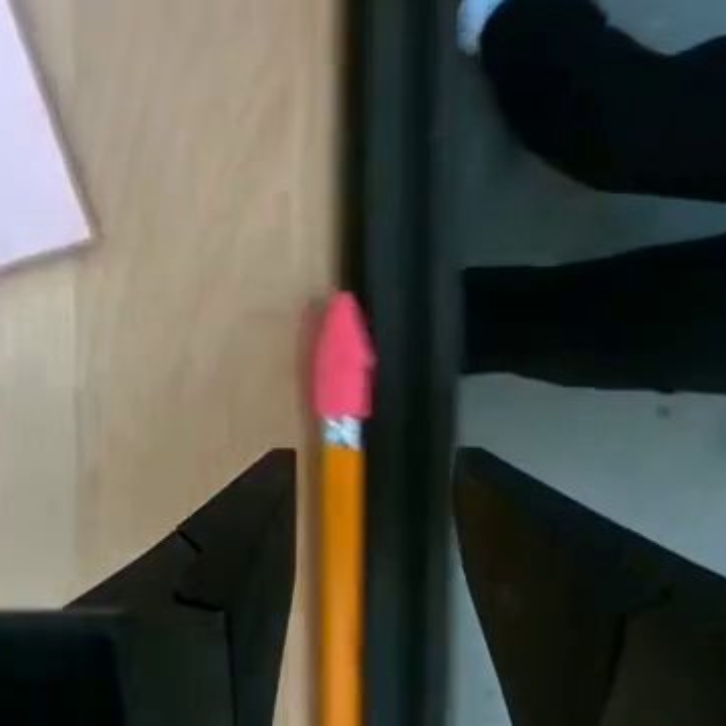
Aiming the tool tip at the orange pencil without moving forward requires 0.4 cm left and 1.4 cm up.
Moving straight along its axis, the tool tip reaches the level of the orange pencil after 2.1 cm.
